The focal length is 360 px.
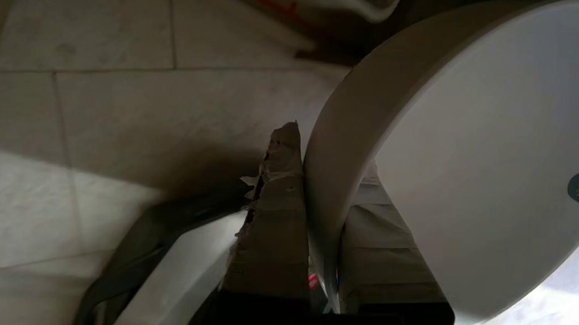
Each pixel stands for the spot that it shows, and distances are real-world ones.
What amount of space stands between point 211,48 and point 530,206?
22.80 inches

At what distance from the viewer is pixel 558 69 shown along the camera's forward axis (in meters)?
0.12

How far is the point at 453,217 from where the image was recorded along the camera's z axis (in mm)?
154

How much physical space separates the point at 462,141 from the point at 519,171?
0.03 m

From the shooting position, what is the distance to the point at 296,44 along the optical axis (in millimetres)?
601

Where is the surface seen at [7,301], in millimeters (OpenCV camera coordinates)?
(-503, 249, 631)

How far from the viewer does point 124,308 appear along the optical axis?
1.585 feet

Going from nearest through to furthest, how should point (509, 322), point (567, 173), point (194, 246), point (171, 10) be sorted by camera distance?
point (567, 173)
point (194, 246)
point (171, 10)
point (509, 322)

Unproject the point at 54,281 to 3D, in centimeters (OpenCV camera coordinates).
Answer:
(-43.3, 22.0, 65.2)

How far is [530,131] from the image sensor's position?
14.1cm

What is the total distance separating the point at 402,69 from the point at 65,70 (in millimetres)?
605

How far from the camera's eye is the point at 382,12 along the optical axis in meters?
0.41

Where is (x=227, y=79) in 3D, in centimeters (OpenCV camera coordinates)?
(-11.4, -15.2, 66.0)

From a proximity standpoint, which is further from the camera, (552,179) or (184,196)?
(184,196)

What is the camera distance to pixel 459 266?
0.496 ft

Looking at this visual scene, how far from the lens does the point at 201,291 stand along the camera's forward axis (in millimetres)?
493

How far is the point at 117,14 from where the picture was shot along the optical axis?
21.76 inches

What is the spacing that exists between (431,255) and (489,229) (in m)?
0.03

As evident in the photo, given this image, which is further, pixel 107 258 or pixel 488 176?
pixel 107 258

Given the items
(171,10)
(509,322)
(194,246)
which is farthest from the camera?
(509,322)

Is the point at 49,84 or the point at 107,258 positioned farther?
the point at 107,258

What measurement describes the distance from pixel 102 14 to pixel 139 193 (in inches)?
12.14

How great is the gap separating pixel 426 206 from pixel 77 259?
27.22 inches
